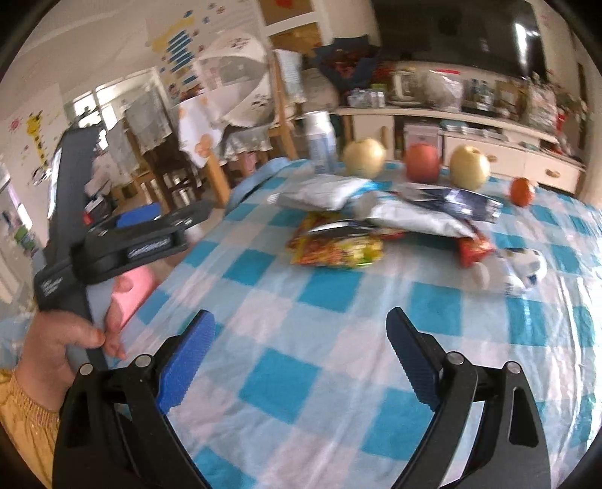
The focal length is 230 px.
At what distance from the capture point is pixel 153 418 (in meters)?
0.041

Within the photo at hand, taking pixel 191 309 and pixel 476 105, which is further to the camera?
pixel 476 105

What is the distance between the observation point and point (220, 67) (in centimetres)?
94.9

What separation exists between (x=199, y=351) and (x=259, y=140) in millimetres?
1468

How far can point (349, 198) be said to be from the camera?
10.80 inches

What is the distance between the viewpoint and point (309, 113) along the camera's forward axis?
370 mm

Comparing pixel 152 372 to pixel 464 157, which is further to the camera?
pixel 464 157

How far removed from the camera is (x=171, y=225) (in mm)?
131

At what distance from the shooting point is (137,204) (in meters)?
2.378

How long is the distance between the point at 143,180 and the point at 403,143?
1910mm

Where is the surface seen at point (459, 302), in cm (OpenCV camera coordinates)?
(15.3, 5.3, 18.5)

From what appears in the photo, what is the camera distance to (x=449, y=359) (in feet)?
0.214

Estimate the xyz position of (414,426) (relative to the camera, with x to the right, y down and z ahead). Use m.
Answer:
(0.082, 0.130, 0.117)

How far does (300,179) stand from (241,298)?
30.0cm

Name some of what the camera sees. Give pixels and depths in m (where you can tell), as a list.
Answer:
- crumpled white wrapper (523, 269)
- yellow-and-red snack bag (335, 250): 0.238 m

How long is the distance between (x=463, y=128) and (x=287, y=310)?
4.566ft

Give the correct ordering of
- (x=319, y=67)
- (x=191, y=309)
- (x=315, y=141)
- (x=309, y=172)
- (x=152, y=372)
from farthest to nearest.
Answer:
(x=319, y=67)
(x=309, y=172)
(x=315, y=141)
(x=191, y=309)
(x=152, y=372)

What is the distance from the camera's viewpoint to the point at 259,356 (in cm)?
19.3
